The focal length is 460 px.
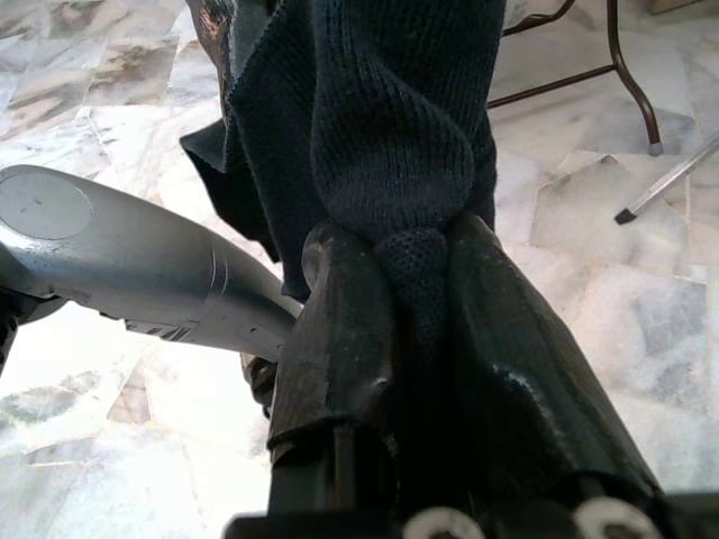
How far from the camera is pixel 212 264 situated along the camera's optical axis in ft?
1.162

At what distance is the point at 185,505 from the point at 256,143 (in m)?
0.873

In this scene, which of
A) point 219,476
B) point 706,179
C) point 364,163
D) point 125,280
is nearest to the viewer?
point 364,163

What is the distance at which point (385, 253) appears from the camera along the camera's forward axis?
72 mm

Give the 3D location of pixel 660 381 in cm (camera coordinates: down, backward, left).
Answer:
(20.9, -77.8, -52.4)

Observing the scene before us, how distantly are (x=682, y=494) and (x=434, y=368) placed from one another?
0.126ft

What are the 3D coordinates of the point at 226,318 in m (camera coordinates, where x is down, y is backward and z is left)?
(0.048, -0.379, 0.114)

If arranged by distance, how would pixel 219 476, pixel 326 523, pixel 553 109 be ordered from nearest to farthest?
pixel 326 523 < pixel 219 476 < pixel 553 109

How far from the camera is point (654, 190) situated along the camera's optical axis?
2.934ft

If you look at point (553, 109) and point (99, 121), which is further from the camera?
point (99, 121)

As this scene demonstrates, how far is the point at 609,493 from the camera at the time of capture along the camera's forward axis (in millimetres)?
64

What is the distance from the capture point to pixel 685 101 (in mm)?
1116

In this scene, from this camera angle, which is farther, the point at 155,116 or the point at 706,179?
the point at 155,116

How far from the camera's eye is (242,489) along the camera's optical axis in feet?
2.568

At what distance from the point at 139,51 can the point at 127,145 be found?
47.9cm

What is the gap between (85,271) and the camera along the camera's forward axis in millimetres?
287

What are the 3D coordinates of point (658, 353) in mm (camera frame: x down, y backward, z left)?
(165, -802, -538)

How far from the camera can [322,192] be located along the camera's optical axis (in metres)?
0.084

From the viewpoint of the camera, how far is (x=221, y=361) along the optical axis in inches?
36.49

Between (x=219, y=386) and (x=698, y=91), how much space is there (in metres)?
1.347

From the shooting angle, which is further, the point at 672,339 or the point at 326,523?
the point at 672,339

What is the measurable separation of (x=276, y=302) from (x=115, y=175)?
1.046 meters

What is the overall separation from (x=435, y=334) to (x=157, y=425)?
3.140 feet
